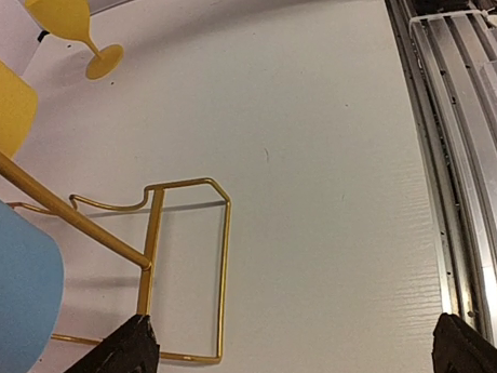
1. If the blue bowl at (0, 285) swapped spots with whatever lies at the centre of the frame, would the centre item head right or left?
A) right
B) left
B)
2. Suppose a robot must pull the blue bowl at (0, 285), not push it, so it lines up with the image centre. Which side of the blue bowl at (0, 285) should the gripper hold, right or left?
A) right
B) left
A)
